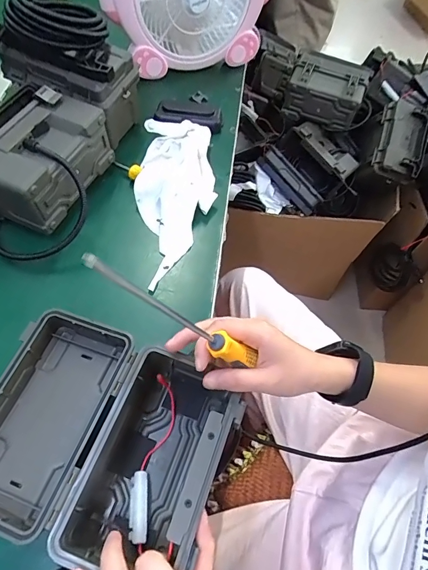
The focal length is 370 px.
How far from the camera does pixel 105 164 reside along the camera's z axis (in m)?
0.531

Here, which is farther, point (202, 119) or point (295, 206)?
point (295, 206)

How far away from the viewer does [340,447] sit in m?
0.490

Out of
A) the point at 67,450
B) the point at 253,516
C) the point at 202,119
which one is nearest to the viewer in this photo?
the point at 67,450

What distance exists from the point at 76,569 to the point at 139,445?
0.123m

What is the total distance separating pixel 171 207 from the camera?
0.503 metres

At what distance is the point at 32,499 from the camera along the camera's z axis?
307 millimetres

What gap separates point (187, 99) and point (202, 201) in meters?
0.245

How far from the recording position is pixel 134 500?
0.341 m

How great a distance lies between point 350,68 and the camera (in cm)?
79.4

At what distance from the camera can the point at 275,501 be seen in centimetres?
54.5

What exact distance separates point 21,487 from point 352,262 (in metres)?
0.934

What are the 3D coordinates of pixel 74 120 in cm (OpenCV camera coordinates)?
(-17.3, -20.4, 46.4)

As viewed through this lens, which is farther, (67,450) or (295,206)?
(295,206)

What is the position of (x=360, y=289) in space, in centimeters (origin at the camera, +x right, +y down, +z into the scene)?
(45.0, 1.4, 114.4)

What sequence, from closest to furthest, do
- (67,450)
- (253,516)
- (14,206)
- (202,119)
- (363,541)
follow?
1. (67,450)
2. (363,541)
3. (14,206)
4. (253,516)
5. (202,119)

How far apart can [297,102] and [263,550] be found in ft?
2.646

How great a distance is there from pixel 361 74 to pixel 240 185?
0.345m

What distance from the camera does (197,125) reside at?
568 millimetres

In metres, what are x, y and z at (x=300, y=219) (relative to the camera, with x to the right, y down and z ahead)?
(0.197, -0.148, 0.848)

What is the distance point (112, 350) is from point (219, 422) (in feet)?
0.427

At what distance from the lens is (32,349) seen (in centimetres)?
35.3

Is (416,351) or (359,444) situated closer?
(359,444)
